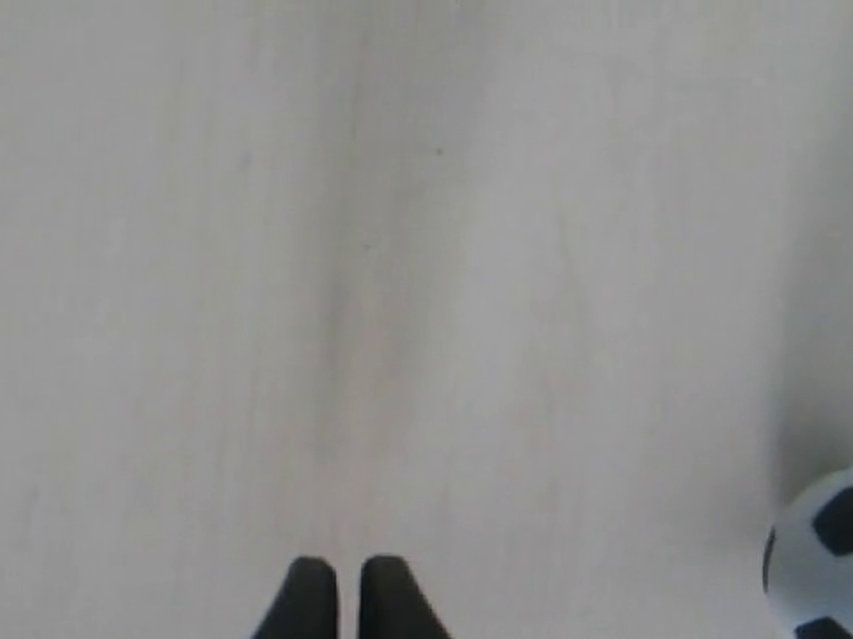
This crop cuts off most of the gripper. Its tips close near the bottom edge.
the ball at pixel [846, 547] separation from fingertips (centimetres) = 6
